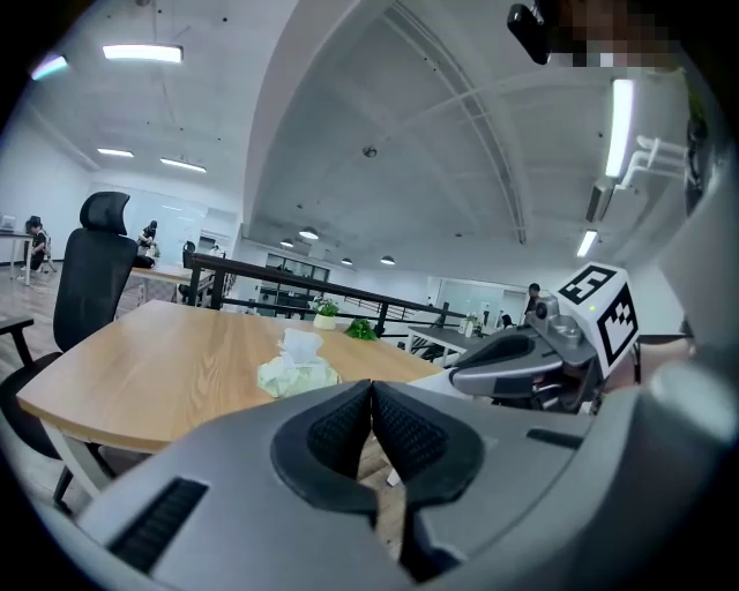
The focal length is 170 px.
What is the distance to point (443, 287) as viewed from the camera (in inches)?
229.12

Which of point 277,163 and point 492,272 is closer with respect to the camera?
point 277,163

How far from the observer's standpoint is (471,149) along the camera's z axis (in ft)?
6.602

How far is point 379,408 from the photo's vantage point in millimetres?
97

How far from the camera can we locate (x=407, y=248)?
5825mm

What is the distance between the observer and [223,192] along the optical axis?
138.24 inches

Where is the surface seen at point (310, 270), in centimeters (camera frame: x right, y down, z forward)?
(-228.5, -97.0, 661.9)

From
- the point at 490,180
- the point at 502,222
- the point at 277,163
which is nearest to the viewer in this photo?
the point at 490,180

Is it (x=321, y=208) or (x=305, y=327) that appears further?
(x=321, y=208)

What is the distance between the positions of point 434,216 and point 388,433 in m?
5.006

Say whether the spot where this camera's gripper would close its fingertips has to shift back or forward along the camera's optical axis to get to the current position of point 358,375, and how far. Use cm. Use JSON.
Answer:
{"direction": "forward", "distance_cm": 41.6}

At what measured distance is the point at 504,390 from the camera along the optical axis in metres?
0.120

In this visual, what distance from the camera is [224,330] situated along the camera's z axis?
21.50 inches

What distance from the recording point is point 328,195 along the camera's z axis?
4041 millimetres

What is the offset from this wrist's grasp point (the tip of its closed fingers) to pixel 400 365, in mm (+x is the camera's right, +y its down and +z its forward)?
(123, 237, 577)

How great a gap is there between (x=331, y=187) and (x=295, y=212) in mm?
1900

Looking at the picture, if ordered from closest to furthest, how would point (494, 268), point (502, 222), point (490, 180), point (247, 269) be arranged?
point (247, 269) → point (490, 180) → point (502, 222) → point (494, 268)

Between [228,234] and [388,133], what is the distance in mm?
4848

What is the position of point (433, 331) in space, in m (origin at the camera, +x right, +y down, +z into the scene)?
(0.769, 0.432, 1.964)

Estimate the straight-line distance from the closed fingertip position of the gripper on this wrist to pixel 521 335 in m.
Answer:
0.163

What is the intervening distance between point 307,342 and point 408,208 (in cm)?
459.6

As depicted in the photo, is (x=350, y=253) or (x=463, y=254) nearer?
(x=463, y=254)

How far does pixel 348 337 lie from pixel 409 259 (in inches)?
209.46

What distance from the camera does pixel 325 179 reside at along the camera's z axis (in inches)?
135.93

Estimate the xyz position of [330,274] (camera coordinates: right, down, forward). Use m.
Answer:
(-1.489, -0.845, 6.811)

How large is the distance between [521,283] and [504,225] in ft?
5.871

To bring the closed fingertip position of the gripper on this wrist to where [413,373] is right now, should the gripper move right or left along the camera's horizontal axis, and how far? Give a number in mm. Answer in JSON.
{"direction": "right", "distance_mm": 168}
